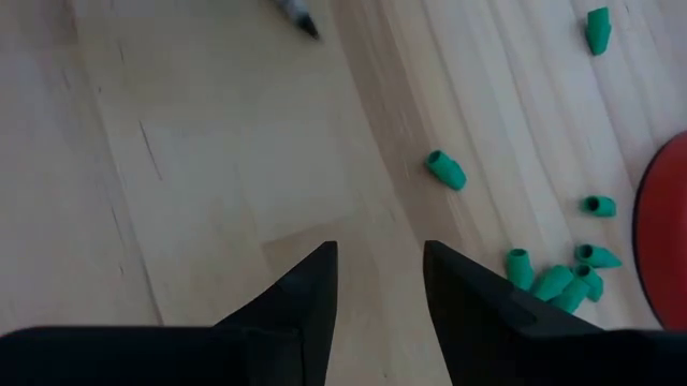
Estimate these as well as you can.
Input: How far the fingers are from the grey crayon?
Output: approx 12.1 cm
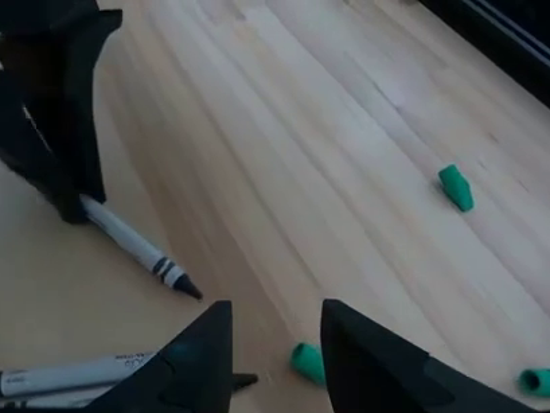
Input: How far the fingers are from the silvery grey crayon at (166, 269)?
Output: approx 8.2 cm
